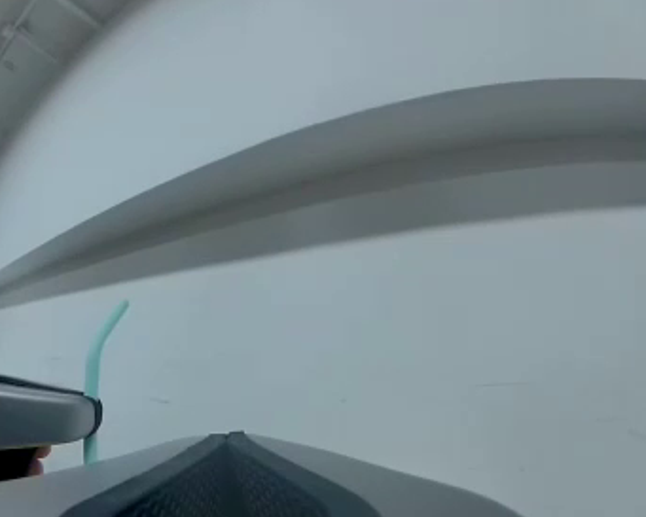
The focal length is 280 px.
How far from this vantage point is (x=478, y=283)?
1.596ft

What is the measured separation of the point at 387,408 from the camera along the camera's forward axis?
1.510 feet

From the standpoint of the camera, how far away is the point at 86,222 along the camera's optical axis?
62.9 cm

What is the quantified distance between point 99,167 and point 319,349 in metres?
0.81

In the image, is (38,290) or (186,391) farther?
(38,290)

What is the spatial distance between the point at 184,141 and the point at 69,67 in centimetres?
191.1

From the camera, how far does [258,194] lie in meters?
0.65

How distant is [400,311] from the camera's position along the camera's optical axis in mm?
506

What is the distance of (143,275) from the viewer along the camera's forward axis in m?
0.70

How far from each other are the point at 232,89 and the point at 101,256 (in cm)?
70.4

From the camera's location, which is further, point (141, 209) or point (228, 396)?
point (141, 209)

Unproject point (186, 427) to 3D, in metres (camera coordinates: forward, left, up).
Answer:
(0.534, 0.295, -0.390)

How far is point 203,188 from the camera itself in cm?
59.2

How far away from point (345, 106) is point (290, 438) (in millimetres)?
595

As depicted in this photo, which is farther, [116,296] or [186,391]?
[116,296]

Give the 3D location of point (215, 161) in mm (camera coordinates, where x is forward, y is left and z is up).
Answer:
(517, 200, 193)

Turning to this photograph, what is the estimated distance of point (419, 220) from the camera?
21.45 inches

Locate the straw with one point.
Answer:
(97, 356)
